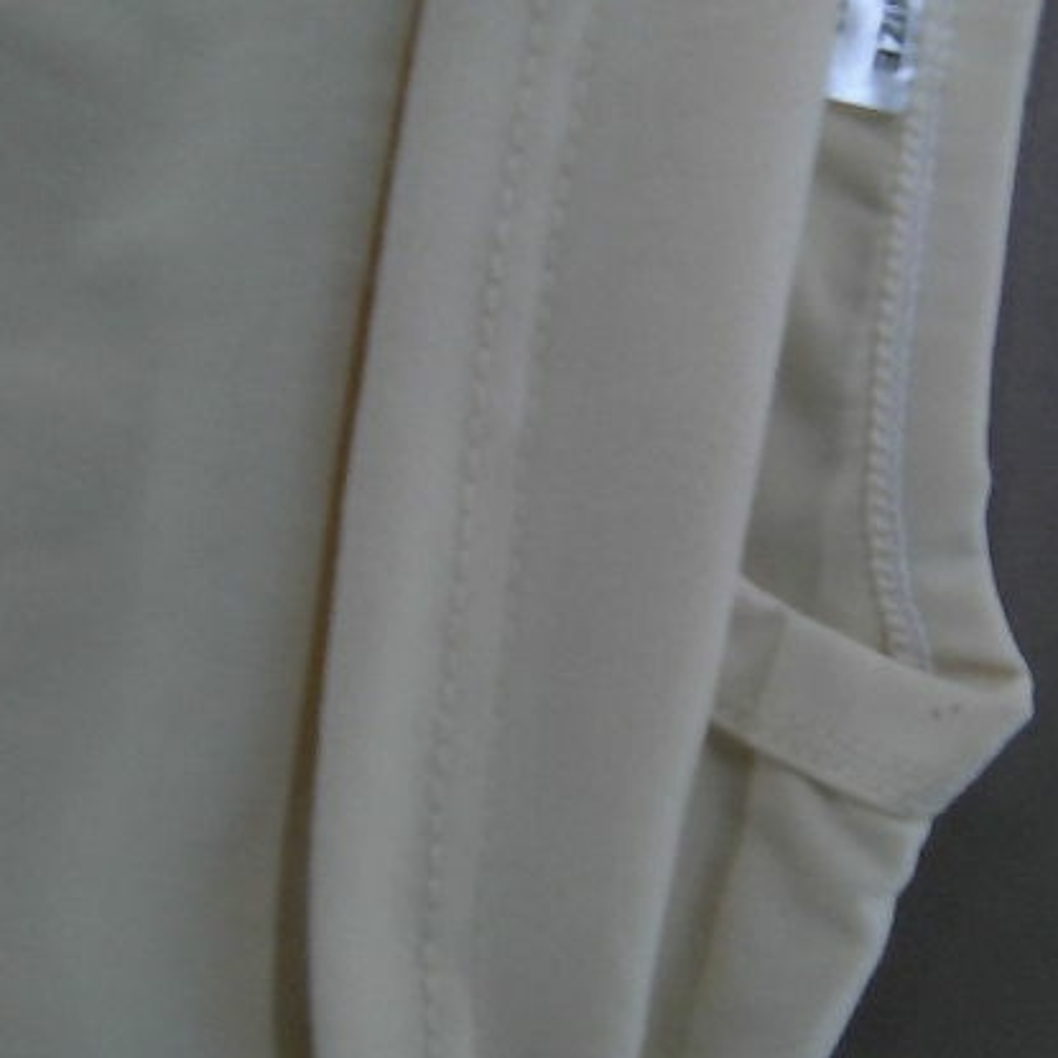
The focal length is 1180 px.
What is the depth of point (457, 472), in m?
0.129
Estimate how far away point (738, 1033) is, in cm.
14.7
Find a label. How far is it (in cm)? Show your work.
Location: (873, 52)
Edge pixels: (836, 46), (914, 58)
Size in the image = √((914 - 836)² + (58 - 46)²) = 79 px
Real size ≈ 1.0 cm
Distance = focal length · real size / size in the image = 1180 · 1.0 / 79 = 14.9 cm
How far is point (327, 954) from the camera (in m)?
0.129
